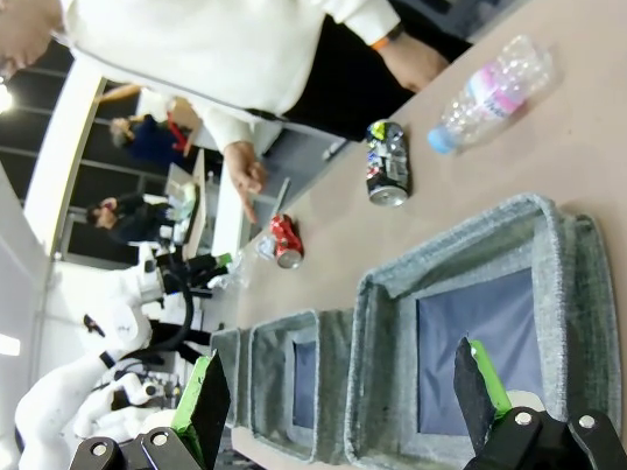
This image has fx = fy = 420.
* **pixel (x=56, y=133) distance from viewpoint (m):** 4.373
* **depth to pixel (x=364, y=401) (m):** 0.458
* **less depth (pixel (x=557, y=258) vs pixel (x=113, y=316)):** pixel (x=557, y=258)
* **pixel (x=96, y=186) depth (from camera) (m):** 4.699
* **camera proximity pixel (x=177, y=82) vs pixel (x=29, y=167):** pixel (x=177, y=82)
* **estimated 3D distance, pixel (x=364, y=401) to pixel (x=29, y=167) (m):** 5.224
